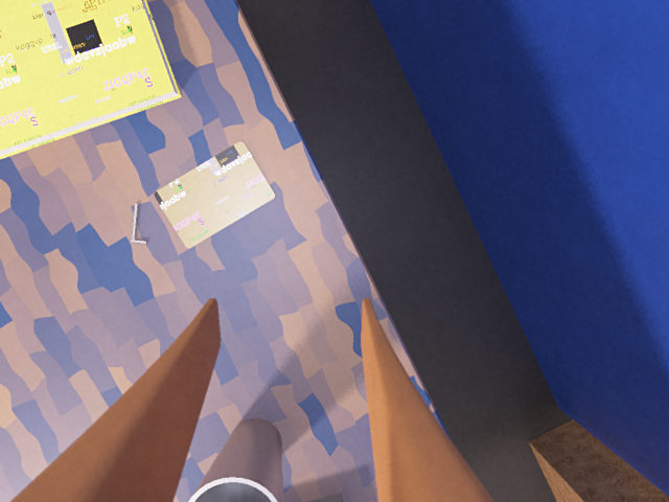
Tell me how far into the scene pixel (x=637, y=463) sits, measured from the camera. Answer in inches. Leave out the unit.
41.1
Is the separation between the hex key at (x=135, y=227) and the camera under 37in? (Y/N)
Y.
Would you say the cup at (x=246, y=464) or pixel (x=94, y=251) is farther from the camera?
pixel (x=94, y=251)
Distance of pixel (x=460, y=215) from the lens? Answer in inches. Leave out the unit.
53.4
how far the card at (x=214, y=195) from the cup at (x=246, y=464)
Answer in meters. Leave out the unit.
0.208
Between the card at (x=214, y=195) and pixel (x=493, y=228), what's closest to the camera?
card at (x=214, y=195)
